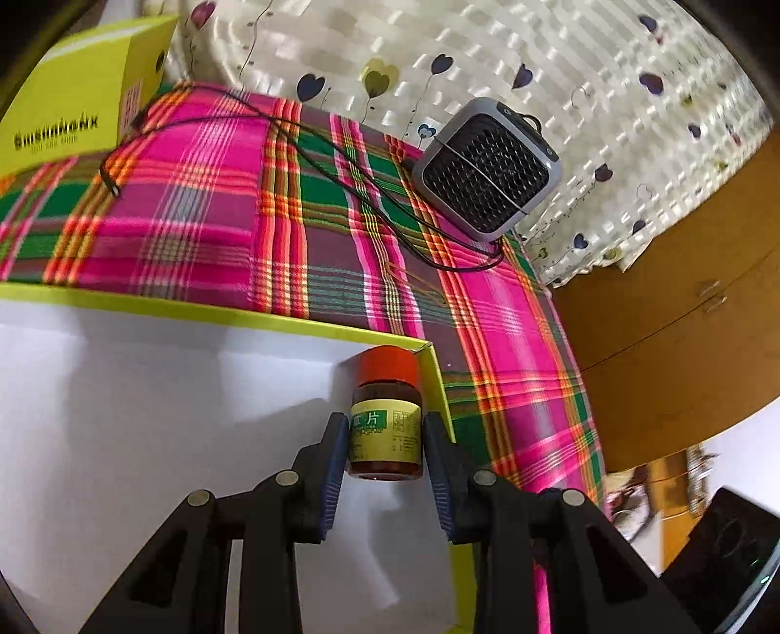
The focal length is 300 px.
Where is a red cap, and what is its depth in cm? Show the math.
Location: (385, 362)
Edge pixels: (359, 364), (417, 367)
Size in the image = sqrt((417 - 359)**2 + (367 - 364)**2) = 58 px
True size ~ 2.7 cm
Distance = focal length * true size / size in the image = 300 * 2.7 / 58 = 14.0 cm
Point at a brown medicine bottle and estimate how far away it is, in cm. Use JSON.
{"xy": [385, 441], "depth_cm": 10.9}
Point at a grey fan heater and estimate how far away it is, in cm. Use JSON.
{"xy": [491, 137], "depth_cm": 21.2}
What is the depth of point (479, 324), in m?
0.237
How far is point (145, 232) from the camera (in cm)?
11.7
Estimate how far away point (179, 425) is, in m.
0.095
